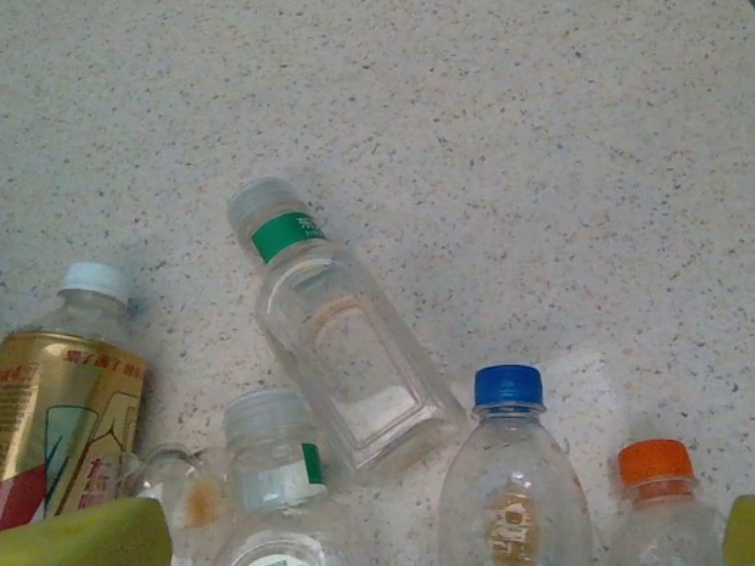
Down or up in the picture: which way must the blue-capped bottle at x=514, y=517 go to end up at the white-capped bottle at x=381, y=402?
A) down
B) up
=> B
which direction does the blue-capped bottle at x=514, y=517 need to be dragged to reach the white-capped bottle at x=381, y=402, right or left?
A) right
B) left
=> B
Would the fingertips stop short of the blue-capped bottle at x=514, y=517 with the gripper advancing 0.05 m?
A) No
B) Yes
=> B
